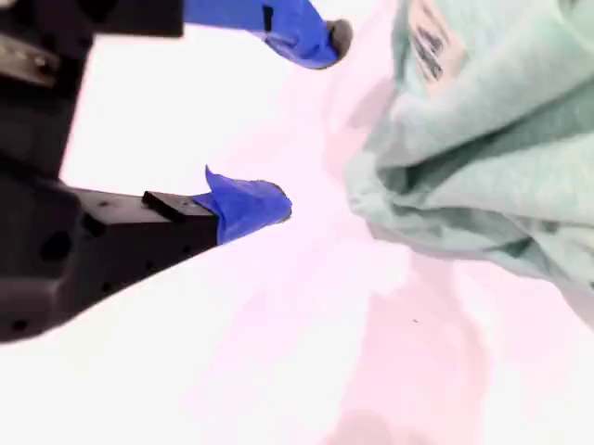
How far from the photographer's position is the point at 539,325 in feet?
0.297

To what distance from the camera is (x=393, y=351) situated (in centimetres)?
10.9

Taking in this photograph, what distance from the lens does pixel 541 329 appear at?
0.296 feet

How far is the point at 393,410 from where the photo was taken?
11.0 centimetres

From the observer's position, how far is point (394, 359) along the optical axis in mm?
109
